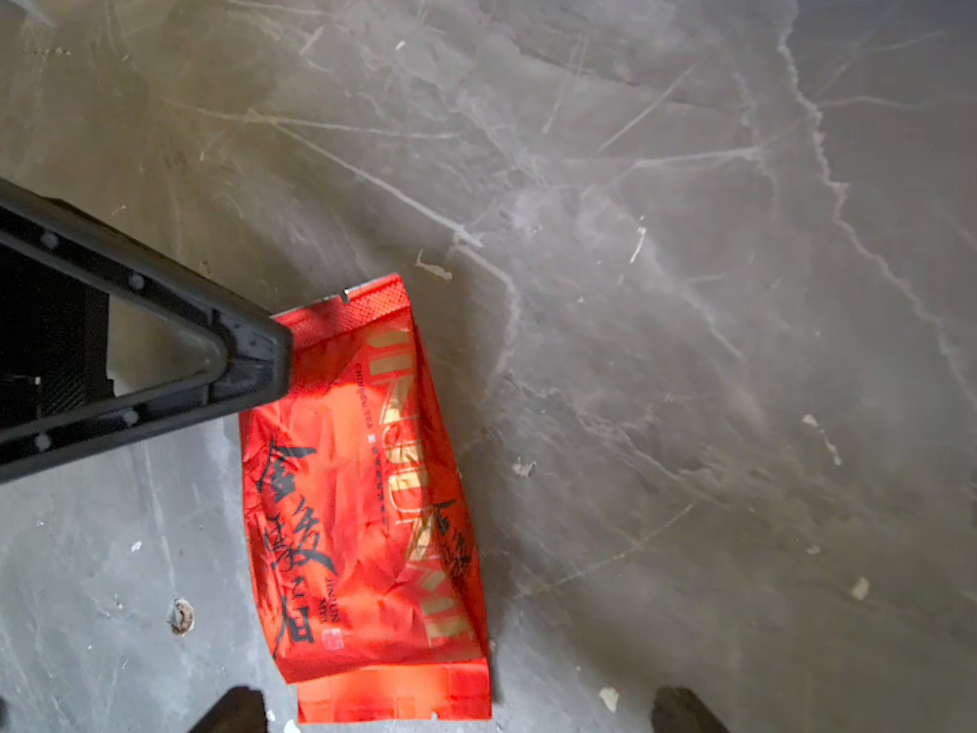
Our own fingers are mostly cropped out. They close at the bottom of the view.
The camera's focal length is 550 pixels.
<question>Operator question: is the red sachet at (353, 493) on the right of the gripper?</question>
<answer>no</answer>
<question>Distance the end effector must still advance to draw level with the red sachet at (353, 493)? Use mm.</question>
<answer>49 mm</answer>
